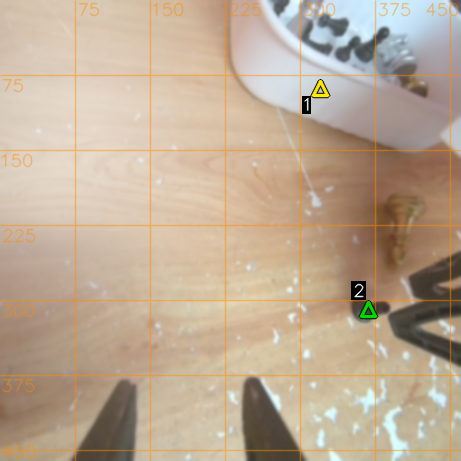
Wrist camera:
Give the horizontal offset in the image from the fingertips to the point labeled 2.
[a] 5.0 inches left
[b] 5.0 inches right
b

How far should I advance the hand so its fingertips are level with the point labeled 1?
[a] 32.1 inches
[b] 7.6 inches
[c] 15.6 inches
b

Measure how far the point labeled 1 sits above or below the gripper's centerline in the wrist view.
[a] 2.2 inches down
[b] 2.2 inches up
b

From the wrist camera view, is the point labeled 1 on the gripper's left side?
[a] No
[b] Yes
a

